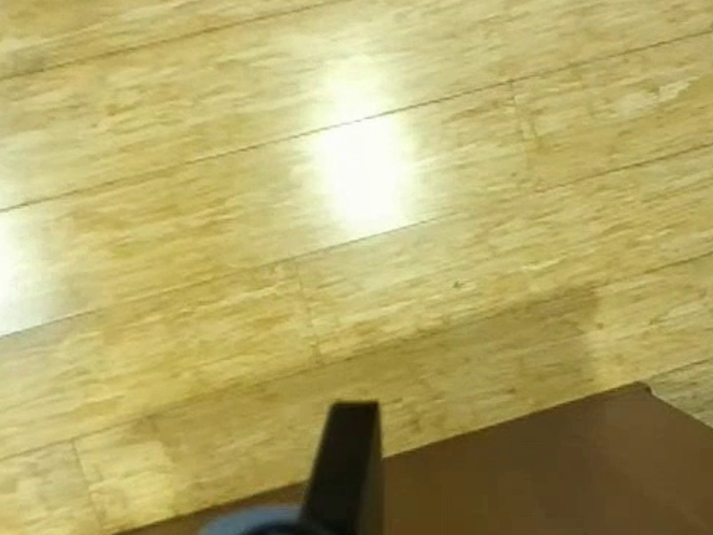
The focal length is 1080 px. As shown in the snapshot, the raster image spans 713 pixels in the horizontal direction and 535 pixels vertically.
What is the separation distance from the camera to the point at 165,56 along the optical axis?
1310 mm

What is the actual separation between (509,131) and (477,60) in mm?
96

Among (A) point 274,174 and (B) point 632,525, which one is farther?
(A) point 274,174

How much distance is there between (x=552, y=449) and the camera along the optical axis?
47.56 inches

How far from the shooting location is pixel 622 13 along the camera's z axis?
1.355 meters

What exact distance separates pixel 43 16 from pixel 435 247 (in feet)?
1.733

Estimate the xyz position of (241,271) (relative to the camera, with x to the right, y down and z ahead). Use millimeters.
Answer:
(-138, 6, 1349)

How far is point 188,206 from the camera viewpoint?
52.49 inches

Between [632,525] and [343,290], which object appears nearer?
[632,525]

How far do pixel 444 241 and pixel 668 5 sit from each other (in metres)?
0.415

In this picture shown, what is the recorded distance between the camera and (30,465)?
135.2cm

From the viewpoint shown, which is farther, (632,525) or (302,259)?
(302,259)

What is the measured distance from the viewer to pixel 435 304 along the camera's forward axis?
137.8cm

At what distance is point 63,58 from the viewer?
1300 mm

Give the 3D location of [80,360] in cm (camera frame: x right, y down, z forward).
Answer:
(-33.0, 11.5, 134.3)

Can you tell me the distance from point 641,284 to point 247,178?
0.527 metres

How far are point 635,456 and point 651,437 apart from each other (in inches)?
2.25

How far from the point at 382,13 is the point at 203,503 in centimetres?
64.9

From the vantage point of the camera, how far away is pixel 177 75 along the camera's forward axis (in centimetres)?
131.3

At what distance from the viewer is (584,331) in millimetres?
1398

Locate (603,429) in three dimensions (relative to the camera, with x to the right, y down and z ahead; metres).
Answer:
(0.288, 0.189, 1.226)
